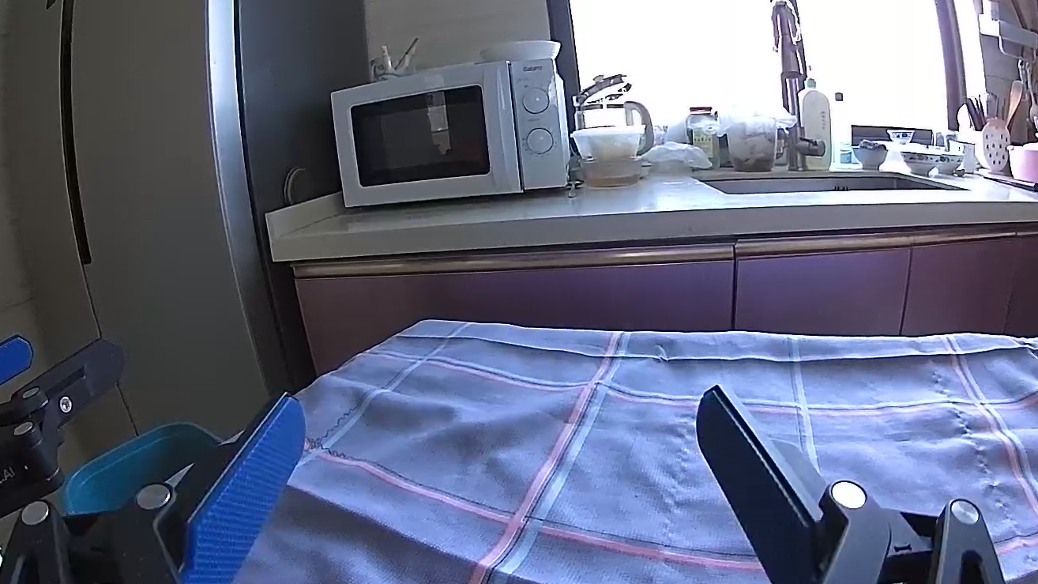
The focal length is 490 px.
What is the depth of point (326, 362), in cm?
83.9
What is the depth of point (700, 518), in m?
0.23
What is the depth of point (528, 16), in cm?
116.8
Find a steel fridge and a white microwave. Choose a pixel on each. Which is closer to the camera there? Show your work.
Steel fridge: at (185, 36), depth ≈ 62.5 cm
White microwave: at (470, 129), depth ≈ 88.5 cm
Comparison: 62.5 < 88.5
Closer: steel fridge
